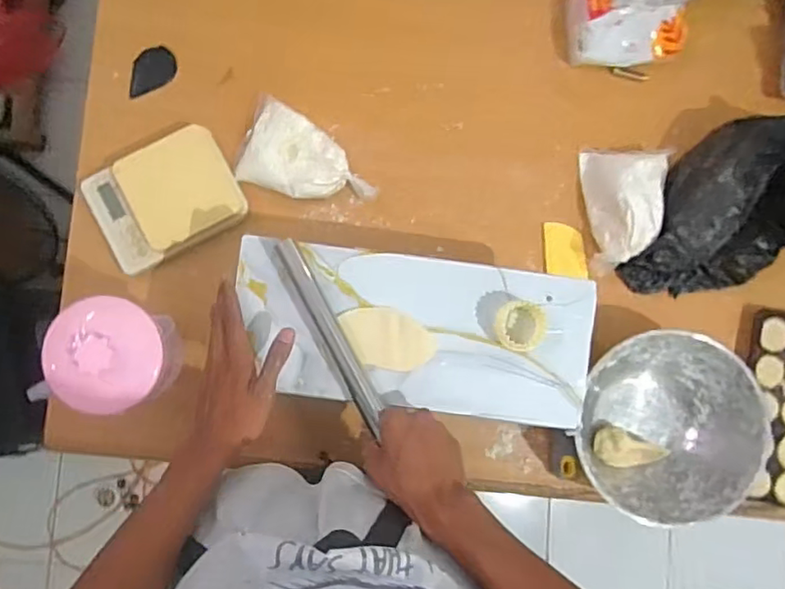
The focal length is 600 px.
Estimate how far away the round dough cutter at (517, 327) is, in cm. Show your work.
Opposite edges: (493, 327), (547, 327)
True size across the view ≈ 5.5 cm
Size in pixels = 547 - 493 = 54 px
Depth = focal length × true size / size in pixels = 600 × 5.5 / 54 = 61.1 cm
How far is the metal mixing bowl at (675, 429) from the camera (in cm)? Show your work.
Opposite edges: (673, 330), (673, 528)
True size across the view ≈ 23.4 cm
Size in pixels = 528 - 330 = 198 px
Depth = focal length × true size / size in pixels = 600 × 23.4 / 198 = 70.9 cm
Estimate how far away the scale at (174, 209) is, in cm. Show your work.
Opposite edges: (100, 232), (229, 164)
True size across the view ≈ 18.2 cm
Size in pixels = √((229 - 100)² + (232 - 164)²) = 146 px
Depth = focal length × true size / size in pixels = 600 × 18.2 / 146 = 74.8 cm
